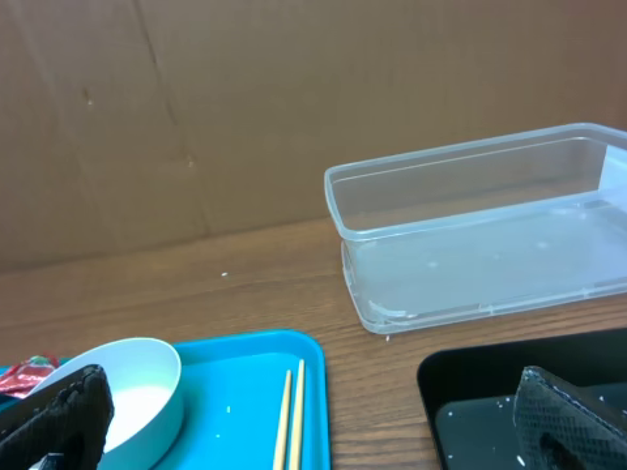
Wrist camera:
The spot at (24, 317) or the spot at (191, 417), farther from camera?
the spot at (24, 317)
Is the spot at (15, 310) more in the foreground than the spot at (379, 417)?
nope
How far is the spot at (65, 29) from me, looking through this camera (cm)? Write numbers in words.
fifty-one centimetres
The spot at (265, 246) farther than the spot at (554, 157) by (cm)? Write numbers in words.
nine centimetres
